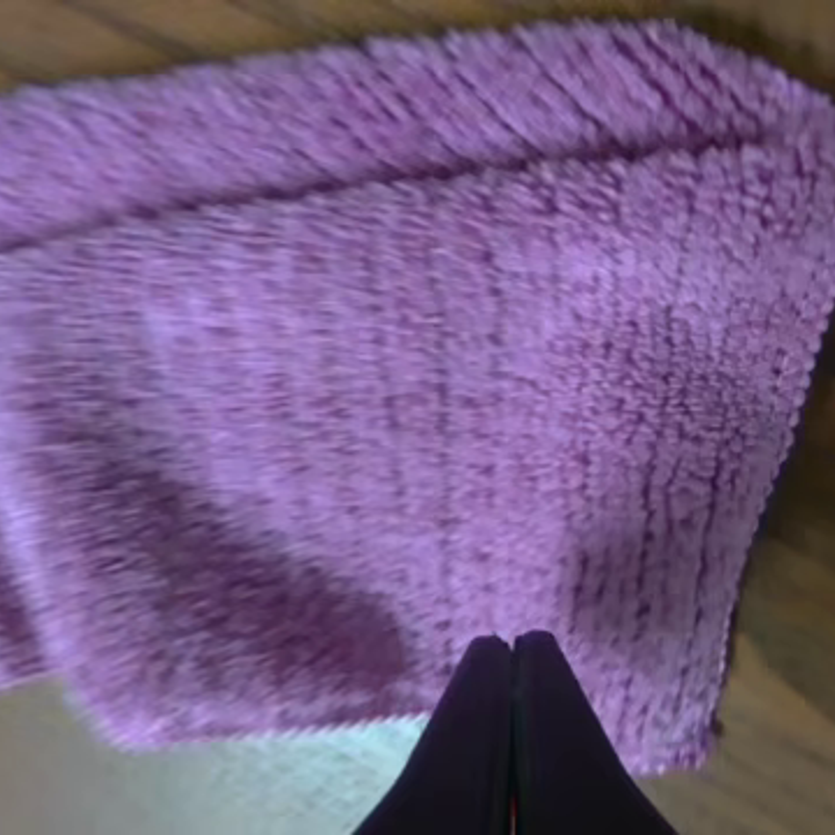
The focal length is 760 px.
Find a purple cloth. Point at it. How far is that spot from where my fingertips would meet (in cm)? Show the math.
Where the fingertips would meet: pixel (499, 690), depth ~ 9.5 cm
Purple cloth: pixel (288, 349), depth ~ 11.5 cm
Ahead = object depth - fingertip depth = 11.5 - 9.5 = 2.0 cm
Right of the fingertips ~ -3.2 cm
Down from the fingertips ~ -4.5 cm
Straight-line distance = sqrt(ahead**2 + right**2 + down**2) = sqrt(2.0**2 + (-3.2)**2 + (-4.5)**2) = 5.9 cm
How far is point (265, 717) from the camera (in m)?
0.125
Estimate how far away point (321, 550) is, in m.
0.121
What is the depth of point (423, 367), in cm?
11.1
